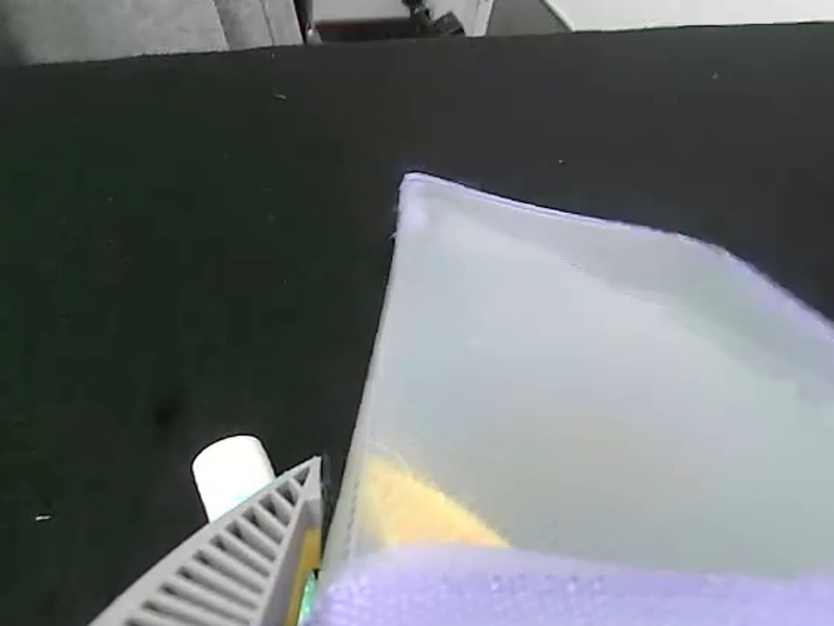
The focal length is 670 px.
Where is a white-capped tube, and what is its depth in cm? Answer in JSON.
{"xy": [232, 469], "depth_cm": 18.3}
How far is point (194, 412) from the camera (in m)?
0.218
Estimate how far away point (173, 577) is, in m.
0.091
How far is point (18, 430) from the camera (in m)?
0.208
